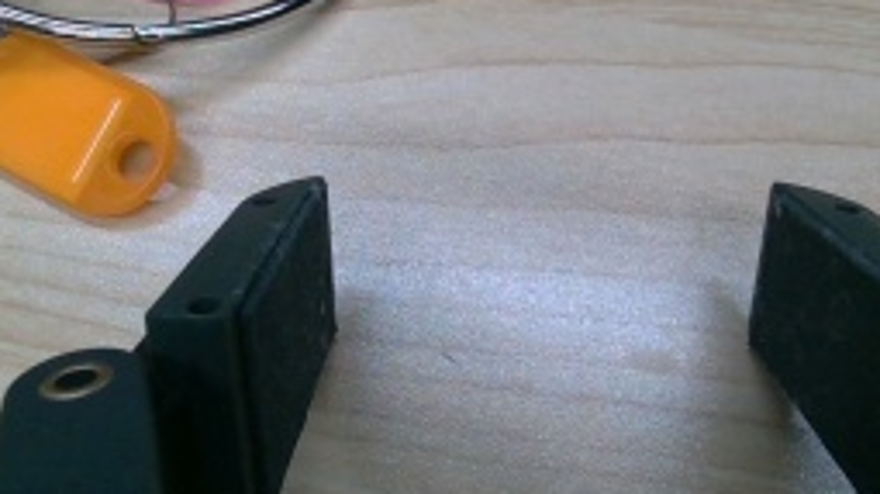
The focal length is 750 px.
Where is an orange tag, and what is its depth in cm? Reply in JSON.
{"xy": [32, 108], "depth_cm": 11.8}
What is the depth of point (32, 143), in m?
0.116
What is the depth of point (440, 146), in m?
0.124
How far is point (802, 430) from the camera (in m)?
0.104
